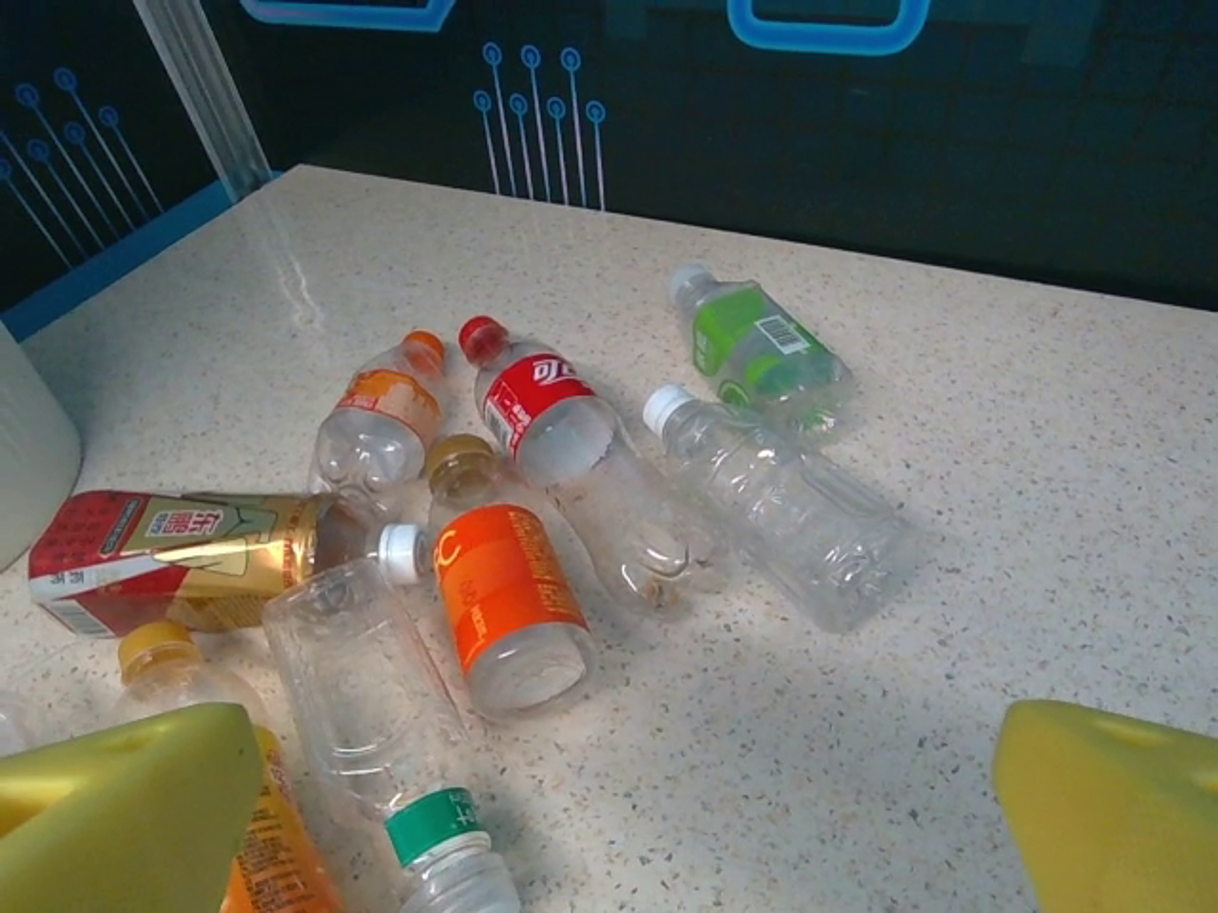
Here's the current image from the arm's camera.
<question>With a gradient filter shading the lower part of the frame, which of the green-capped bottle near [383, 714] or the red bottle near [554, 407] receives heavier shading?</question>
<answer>The green-capped bottle</answer>
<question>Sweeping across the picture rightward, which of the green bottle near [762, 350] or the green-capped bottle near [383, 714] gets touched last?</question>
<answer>The green bottle</answer>
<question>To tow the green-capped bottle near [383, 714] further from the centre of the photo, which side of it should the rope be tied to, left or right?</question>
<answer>Left</answer>
